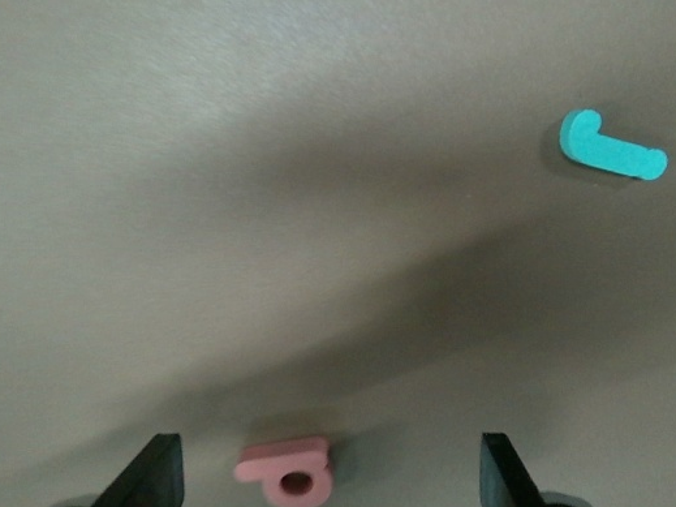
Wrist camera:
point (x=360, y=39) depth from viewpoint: 14 cm
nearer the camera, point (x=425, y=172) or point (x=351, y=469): point (x=425, y=172)
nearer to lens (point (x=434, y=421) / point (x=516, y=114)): point (x=516, y=114)
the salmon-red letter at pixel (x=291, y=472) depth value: 18 cm
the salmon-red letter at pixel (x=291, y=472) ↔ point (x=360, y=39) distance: 15 cm
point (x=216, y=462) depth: 18 cm
